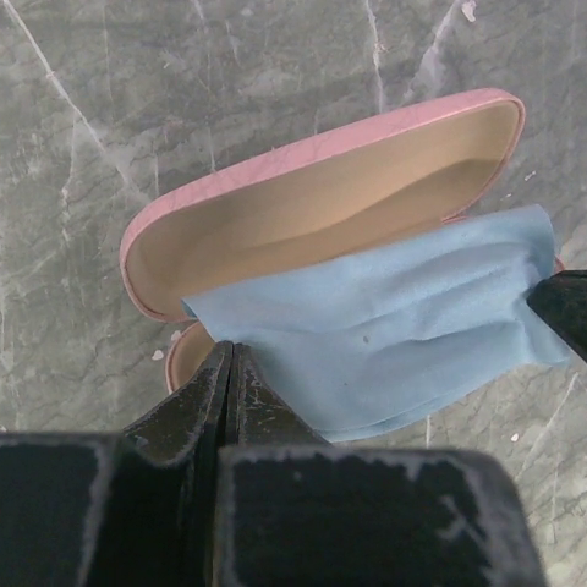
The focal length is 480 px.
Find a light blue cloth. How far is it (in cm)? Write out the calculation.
Location: (373, 339)
Edge pixels: (365, 252), (411, 422)
Apparent span = sqrt((411 - 365)^2 + (422 - 252)^2) = 176 px
True span ≈ 6.0 cm
Distance from the camera = focal length * true span / apparent span = 480 * 6.0 / 176 = 16.4 cm
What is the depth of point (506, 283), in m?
0.165
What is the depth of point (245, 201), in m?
0.167
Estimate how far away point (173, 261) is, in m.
0.177
